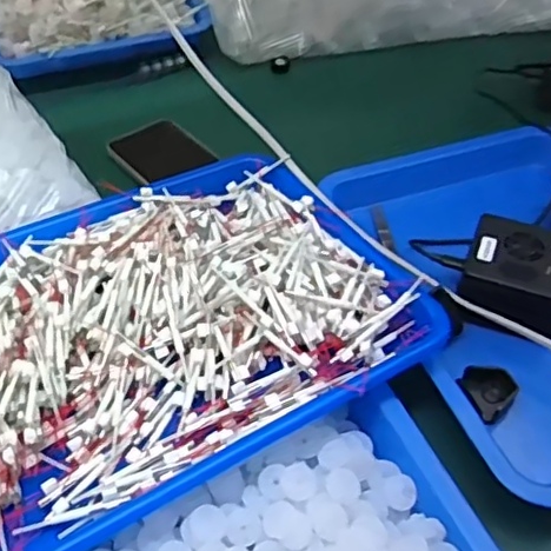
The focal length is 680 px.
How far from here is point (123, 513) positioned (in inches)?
14.84

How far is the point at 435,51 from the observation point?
820 millimetres

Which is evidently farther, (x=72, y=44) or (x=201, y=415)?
(x=72, y=44)

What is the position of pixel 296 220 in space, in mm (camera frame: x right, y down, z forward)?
(15, -41, 526)

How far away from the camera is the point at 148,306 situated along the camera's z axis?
17.81 inches

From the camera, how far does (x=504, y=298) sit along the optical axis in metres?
0.509

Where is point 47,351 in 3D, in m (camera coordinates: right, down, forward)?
(-0.141, 0.047, 0.417)

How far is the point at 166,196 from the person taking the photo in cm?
52.8

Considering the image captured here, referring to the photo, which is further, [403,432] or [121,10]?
[121,10]

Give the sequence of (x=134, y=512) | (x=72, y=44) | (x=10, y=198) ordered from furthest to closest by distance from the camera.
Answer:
(x=72, y=44) > (x=10, y=198) > (x=134, y=512)

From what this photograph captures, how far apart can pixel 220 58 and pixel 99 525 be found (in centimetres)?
57.1

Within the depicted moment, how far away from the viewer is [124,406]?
41.7 centimetres

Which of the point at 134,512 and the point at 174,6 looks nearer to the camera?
the point at 134,512

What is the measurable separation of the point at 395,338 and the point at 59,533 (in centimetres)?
24.3

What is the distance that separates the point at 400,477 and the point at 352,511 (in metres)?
0.040

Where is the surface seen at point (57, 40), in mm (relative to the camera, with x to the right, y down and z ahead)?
(-242, -259, 758)

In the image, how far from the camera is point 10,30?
0.765 m

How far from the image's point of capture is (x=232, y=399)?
41.8cm

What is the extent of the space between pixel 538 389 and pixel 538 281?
7.7cm

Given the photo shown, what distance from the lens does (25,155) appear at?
0.527 m

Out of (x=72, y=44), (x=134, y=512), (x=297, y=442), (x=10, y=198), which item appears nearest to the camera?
(x=134, y=512)

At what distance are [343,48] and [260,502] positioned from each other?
0.580 metres

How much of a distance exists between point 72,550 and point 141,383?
106mm
